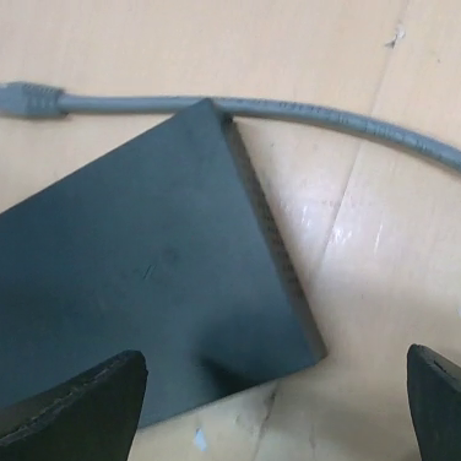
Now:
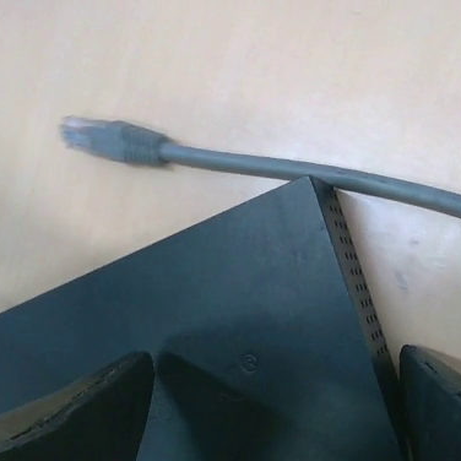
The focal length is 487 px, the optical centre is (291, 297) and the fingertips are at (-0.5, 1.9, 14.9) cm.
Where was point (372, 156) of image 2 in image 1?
[235, 85]
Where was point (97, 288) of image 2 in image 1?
[24, 216]
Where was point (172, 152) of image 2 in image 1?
[70, 102]
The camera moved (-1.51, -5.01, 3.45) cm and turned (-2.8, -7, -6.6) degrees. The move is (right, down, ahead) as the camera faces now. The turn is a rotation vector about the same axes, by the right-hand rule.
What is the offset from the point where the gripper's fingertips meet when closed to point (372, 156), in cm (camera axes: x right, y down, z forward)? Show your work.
Same point in image 1: (235, 85)
Lens distortion: small
Without the rotation = (235, 85) rotated by (2.8, 7, 6.6) degrees = (321, 55)
Shift in y = 55 - 156 = -101 px
Pixels from centre = 55 - 297 = -242 px
Depth = (focal length * move down - pixels from centre * move ahead) / shift = (487 * (-5.01) - (-242) * 3.45) / (-101) = (-2439.87 - (-834.9)) / (-101) = -1604.97 / (-101) = 15.9 cm
Right of the camera = (x - centre x) * depth / focal length = (372 - 291) * 15.9 / 487 = 2.6 cm
Down from the camera = (y - centre y) * depth / focal length = (156 - 297) * 15.9 / 487 = -4.6 cm
From the fingertips = (right, down, depth) - fingertips = (2.6, -4.6, 15.9) - (-0.5, 1.9, 14.9) = (3.1, -6.5, 1.0) cm
Between the fingers? no
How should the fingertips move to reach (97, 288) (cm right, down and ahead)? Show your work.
Same point in image 1: (24, 216)
Lens distortion: small
Without the rotation = (24, 216) rotated by (2.8, 7, 6.6) degrees = (106, 171)
Shift in y = 171 - 288 = -117 px
Pixels from centre = 171 - 297 = -126 px
Depth = (focal length * move down - pixels from centre * move ahead) / shift = (487 * (-5.01) - (-126) * 3.45) / (-117) = (-2439.87 - (-434.7)) / (-117) = -2005.17 / (-117) = 17.1 cm
Right of the camera = (x - centre x) * depth / focal length = (97 - 291) * 17.1 / 487 = -6.8 cm
Down from the camera = (y - centre y) * depth / focal length = (288 - 297) * 17.1 / 487 = -0.3 cm
From the fingertips = (right, down, depth) - fingertips = (-6.8, -0.3, 17.1) - (-0.5, 1.9, 14.9) = (-6.3, -2.2, 2.2) cm
Between the fingers? no
